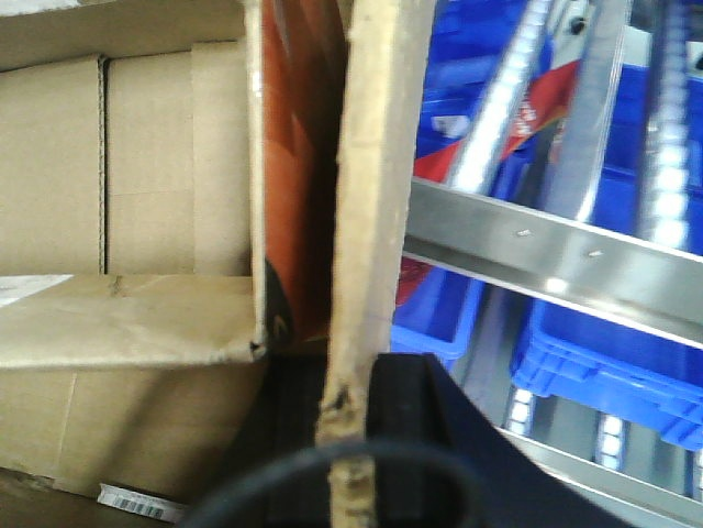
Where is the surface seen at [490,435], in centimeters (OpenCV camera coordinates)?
(2.0, 2.8, 7.9)

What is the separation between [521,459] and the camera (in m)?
0.075

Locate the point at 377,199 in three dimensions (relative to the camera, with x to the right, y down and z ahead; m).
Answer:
(0.004, -0.007, 0.085)

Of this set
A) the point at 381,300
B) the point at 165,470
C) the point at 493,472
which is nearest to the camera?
the point at 493,472

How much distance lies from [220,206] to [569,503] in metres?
0.249

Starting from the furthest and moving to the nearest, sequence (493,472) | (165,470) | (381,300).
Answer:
1. (165,470)
2. (381,300)
3. (493,472)

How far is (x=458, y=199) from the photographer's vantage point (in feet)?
1.358

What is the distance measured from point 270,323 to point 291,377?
0.011 metres

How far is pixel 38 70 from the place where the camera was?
1.020 feet

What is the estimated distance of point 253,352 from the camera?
103 millimetres

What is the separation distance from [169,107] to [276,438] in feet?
0.839

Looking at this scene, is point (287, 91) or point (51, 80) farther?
point (51, 80)

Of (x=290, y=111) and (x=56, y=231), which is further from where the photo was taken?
(x=56, y=231)

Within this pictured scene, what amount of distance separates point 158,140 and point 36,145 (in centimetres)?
7.2

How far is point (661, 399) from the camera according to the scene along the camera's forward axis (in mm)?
767

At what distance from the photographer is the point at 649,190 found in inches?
18.35

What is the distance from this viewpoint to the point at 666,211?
0.446 m

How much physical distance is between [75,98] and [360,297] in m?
0.283

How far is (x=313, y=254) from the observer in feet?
0.422

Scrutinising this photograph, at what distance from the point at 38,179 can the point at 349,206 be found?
28.5 cm

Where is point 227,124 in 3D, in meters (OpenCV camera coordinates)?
(-0.066, -0.065, 0.294)

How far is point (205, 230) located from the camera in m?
0.288

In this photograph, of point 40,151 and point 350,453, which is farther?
point 40,151
